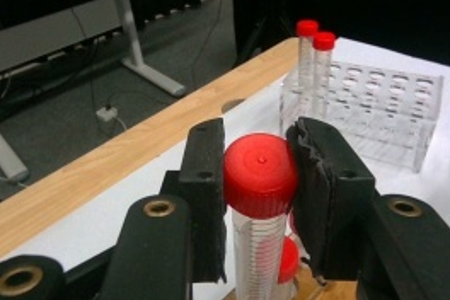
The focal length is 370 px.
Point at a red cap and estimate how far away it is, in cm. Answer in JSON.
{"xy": [261, 173], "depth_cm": 8.4}
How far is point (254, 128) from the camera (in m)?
0.458
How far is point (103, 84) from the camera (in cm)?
183.2
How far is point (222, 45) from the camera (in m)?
2.092
